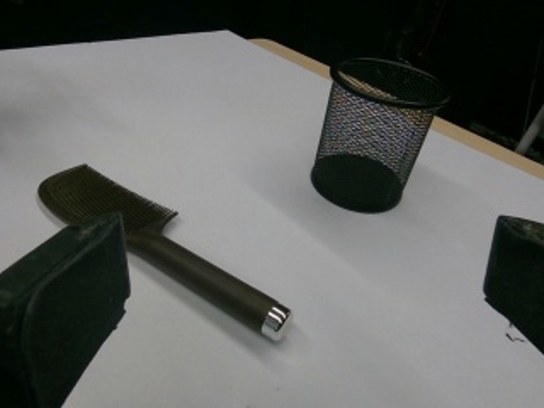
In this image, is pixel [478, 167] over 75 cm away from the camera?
no
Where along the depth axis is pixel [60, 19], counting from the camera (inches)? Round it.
41 in
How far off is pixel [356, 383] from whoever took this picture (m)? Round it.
0.19 m
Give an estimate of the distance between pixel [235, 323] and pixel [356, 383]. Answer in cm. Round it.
7 cm
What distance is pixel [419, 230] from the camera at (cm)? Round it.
30 cm
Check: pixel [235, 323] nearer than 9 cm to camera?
no
